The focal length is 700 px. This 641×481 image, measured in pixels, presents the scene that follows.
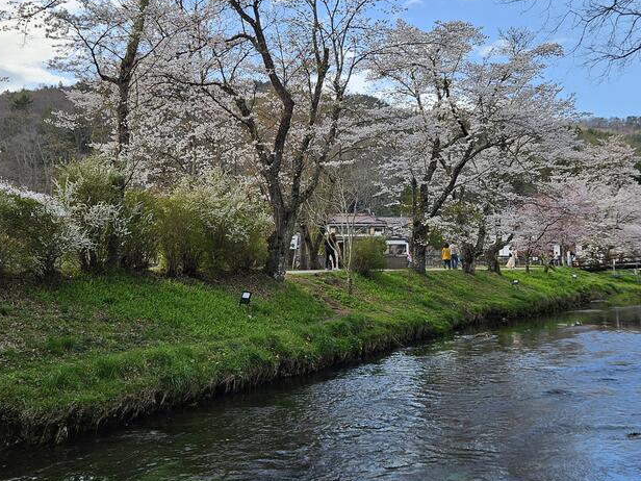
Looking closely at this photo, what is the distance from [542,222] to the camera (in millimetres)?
37854

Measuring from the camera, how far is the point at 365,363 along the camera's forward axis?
1647 cm

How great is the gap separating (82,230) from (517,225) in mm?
24157

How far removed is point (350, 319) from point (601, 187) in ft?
111

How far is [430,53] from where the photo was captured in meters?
25.9

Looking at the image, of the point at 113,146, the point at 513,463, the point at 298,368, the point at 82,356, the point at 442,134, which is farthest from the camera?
the point at 442,134

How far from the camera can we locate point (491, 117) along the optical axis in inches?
1040

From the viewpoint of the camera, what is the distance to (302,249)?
3282cm

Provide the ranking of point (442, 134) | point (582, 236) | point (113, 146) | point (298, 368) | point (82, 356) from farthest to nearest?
point (582, 236)
point (442, 134)
point (113, 146)
point (298, 368)
point (82, 356)

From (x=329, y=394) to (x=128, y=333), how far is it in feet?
12.7

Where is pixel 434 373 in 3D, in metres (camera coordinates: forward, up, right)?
(14.87, -2.71, 2.34)

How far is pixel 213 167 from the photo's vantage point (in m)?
22.8

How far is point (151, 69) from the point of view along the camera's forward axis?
19160 millimetres

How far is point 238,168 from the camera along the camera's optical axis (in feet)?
95.3

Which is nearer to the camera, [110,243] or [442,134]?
[110,243]

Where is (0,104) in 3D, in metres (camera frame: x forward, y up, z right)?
(66.92, 13.40, -31.54)

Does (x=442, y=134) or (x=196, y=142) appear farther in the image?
(x=442, y=134)

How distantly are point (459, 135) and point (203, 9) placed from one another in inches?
468

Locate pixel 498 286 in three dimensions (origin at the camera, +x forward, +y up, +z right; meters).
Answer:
(31.75, -1.98, 7.89)

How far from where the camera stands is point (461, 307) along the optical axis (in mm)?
25047

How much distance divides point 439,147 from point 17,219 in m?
17.5

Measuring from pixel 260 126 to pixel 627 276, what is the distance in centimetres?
3671

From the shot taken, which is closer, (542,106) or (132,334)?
(132,334)
